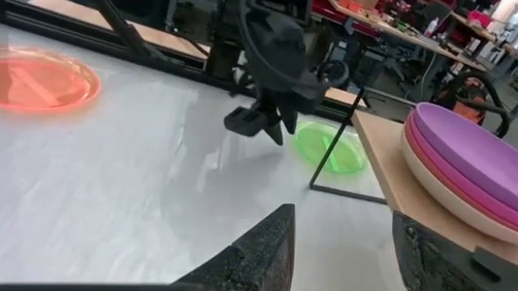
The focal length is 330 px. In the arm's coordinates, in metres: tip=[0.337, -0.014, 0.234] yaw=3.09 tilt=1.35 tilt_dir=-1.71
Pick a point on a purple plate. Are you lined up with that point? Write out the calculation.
Purple plate: at (483, 157)
Where the gripper would land, going straight down: below the image
Offset right in the image ≈ 0.235 m
Offset up in the image ≈ 0.242 m
Image right, in the arm's axes = (cos(yaw), sin(yaw)) = (cos(3.09), sin(3.09)) = (-0.999, 0.052)
Image up, in the arm's axes = (-sin(yaw), cos(yaw)) = (-0.052, -0.999)
Move = offset right × image right + offset up × image up = 0.235 × (-0.999, 0.052) + 0.242 × (-0.052, -0.999) = (-0.247, -0.230) m
Goal = tip + move = (0.337, -0.014) + (-0.247, -0.230) = (0.090, -0.244) m
Length of the move = √((-0.247)² + (-0.230)²) = 0.338 m
Lined up (within 0.02 m)? 0.338 ≥ 0.02, so no
